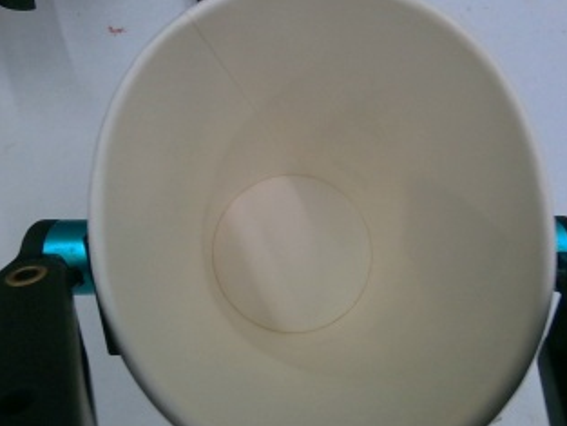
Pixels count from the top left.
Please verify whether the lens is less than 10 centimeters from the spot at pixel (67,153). no
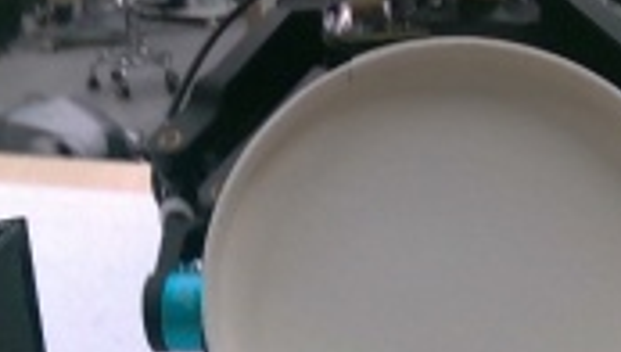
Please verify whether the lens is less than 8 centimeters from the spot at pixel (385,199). no
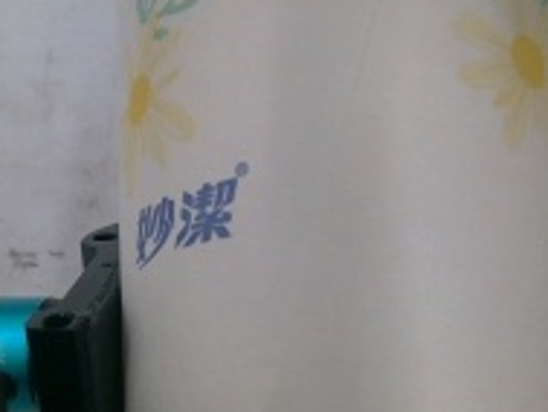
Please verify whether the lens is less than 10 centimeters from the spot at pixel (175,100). yes
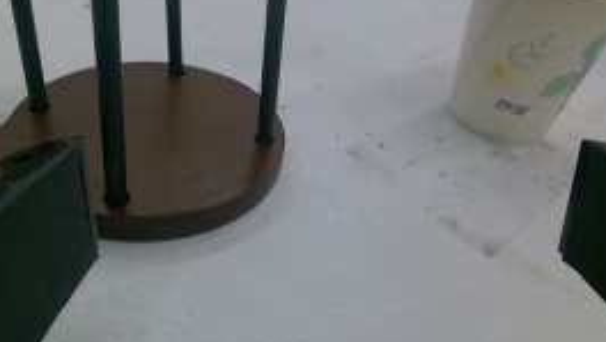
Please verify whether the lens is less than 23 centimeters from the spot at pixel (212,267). yes
